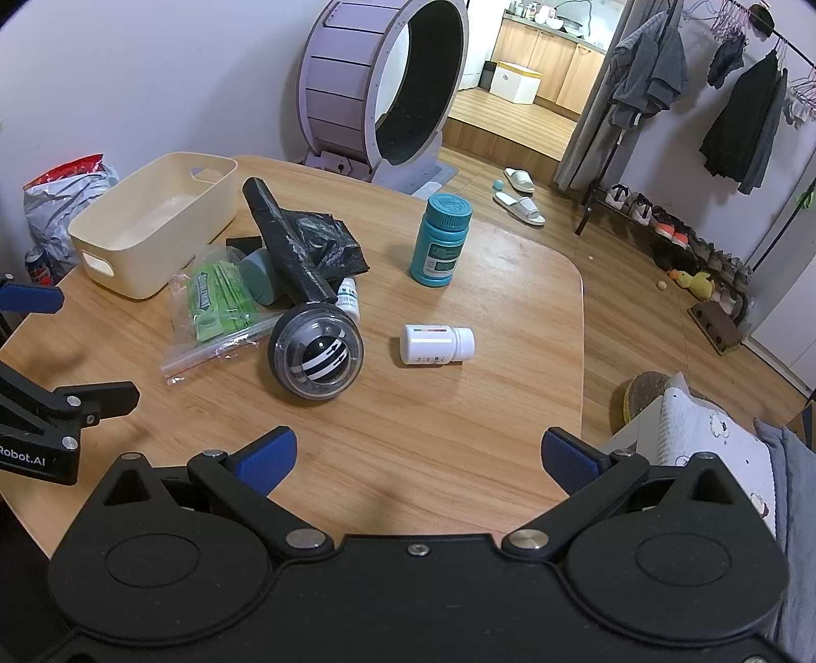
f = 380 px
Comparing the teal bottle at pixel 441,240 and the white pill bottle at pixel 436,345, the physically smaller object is the white pill bottle.
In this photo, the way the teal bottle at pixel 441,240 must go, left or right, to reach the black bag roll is left.
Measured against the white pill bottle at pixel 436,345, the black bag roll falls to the left in the image.
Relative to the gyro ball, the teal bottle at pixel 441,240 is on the right in the image.
